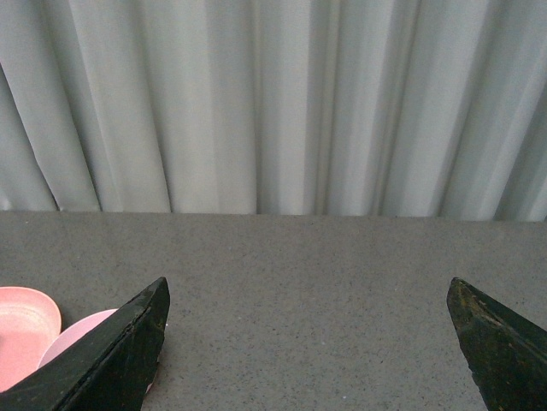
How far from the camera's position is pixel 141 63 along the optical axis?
1.762 ft

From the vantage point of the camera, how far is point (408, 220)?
662mm

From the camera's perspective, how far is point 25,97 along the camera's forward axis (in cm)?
54.0

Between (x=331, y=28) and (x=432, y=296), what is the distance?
44.4 centimetres

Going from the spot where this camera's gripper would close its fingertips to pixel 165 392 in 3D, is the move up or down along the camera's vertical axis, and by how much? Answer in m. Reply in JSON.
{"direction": "down", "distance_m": 0.176}

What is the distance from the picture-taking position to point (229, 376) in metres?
0.383

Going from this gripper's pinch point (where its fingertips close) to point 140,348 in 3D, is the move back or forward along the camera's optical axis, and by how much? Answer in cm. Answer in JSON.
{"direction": "back", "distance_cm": 1.9}

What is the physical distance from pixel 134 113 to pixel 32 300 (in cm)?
31.8

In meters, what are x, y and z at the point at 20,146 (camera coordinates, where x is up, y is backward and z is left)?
(0.113, -0.608, 0.456)

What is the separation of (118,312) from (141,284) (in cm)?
46.5

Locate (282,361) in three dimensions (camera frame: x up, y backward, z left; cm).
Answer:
(-17.9, -39.9, -1.0)

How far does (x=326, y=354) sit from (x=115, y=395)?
373mm

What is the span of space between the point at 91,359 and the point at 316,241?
54.5cm

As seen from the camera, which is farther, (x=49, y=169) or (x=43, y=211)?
(x=43, y=211)

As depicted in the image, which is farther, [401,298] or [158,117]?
[158,117]

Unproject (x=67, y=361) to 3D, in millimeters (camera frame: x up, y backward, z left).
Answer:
(-30, -66, 41)

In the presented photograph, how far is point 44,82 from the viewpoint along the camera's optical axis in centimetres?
53.9

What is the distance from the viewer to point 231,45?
0.522 meters

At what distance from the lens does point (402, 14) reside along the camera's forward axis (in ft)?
1.716

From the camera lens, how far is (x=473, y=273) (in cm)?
53.2

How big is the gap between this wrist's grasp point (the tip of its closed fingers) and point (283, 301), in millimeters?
393

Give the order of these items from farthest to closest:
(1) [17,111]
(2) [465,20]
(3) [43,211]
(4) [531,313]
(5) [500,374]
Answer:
(3) [43,211], (1) [17,111], (2) [465,20], (4) [531,313], (5) [500,374]

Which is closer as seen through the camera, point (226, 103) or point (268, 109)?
point (226, 103)

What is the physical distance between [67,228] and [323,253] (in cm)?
48.1

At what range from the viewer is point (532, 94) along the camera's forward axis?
1.801 ft

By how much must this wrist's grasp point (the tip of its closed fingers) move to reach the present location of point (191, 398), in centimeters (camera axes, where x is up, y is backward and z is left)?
(-17.9, -26.1, 9.6)

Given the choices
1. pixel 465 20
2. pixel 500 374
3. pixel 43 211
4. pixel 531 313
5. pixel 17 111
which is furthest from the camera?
pixel 43 211
